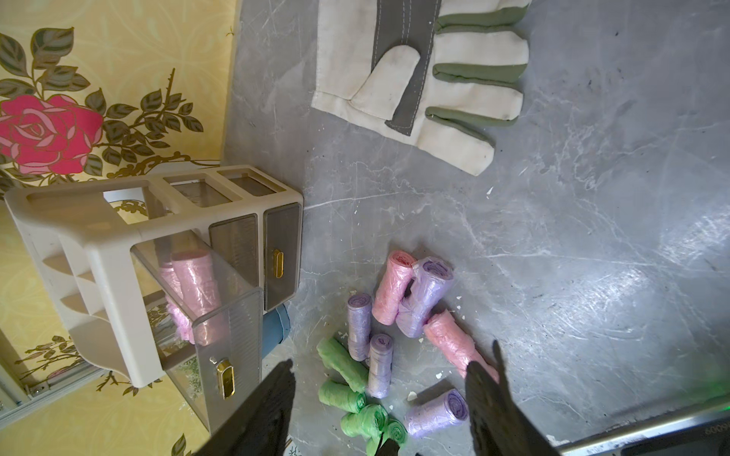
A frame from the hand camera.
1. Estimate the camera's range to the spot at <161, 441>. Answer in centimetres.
approximately 68.3 centimetres
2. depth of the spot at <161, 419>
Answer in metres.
approximately 0.708 metres
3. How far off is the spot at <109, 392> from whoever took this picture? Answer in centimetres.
approximately 69.5 centimetres
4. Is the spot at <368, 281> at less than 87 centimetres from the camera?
yes
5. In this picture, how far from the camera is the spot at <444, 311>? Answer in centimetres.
approximately 32.5 centimetres
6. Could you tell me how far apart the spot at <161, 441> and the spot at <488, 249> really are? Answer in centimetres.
approximately 94.7 centimetres
